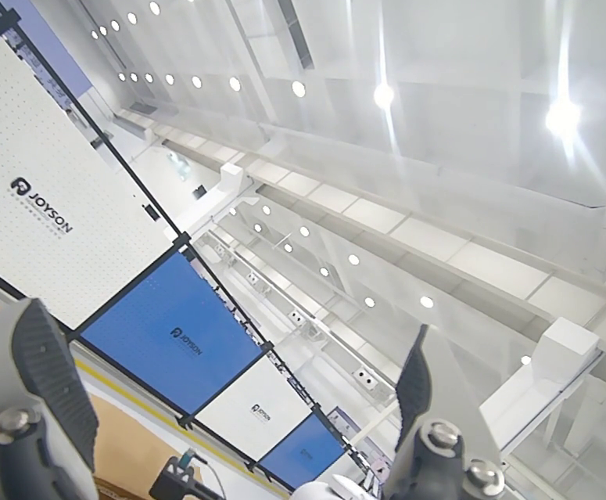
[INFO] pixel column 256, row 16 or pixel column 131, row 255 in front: pixel column 131, row 255
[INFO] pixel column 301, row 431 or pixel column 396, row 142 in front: pixel column 301, row 431
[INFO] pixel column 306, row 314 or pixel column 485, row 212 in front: pixel column 485, row 212
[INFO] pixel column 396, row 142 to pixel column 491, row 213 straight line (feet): 5.2
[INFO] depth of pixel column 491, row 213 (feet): 17.7
